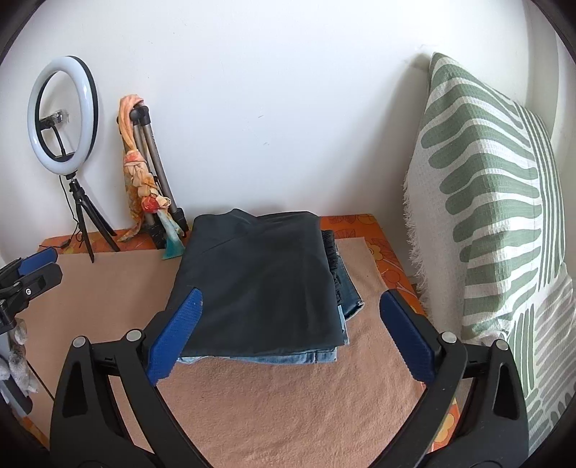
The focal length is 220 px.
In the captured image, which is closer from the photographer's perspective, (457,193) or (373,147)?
(457,193)

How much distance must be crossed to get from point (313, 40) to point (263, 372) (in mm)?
519

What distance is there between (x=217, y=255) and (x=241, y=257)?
0.132 ft

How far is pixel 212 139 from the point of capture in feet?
1.232

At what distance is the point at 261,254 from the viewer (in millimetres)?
329

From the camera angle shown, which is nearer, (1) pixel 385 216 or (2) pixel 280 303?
(2) pixel 280 303

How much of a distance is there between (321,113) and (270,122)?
95mm

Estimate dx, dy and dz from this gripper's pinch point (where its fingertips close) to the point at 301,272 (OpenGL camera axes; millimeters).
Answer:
(15, -17, -136)

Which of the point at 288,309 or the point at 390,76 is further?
the point at 390,76

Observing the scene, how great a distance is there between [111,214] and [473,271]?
2.609 ft

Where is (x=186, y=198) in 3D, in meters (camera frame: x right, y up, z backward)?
(-0.223, 0.065, -0.447)

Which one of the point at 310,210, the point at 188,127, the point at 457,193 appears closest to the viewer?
the point at 457,193

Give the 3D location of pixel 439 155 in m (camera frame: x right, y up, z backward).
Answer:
(0.264, 0.127, -0.308)

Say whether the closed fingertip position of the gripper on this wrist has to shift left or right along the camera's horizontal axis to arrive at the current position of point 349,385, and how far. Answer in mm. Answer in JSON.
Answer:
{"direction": "right", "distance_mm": 82}

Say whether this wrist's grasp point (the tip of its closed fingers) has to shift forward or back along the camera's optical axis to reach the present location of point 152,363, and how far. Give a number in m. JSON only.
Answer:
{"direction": "back", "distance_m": 0.072}

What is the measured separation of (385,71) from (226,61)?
0.942 feet

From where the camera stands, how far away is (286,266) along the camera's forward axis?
0.936 ft

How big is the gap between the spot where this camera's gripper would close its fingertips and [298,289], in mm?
126

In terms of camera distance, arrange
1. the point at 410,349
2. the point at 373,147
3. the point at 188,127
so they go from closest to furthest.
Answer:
the point at 410,349
the point at 188,127
the point at 373,147

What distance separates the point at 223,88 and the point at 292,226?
268mm

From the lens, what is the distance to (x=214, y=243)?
14.00 inches

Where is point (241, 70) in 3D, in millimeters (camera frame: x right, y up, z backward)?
(-79, 265, -298)

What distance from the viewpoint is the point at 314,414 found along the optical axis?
0.685 feet

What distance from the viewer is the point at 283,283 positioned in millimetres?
267

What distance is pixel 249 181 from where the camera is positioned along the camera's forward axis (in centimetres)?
44.5

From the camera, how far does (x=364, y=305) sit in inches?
13.25

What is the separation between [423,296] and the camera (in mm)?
350
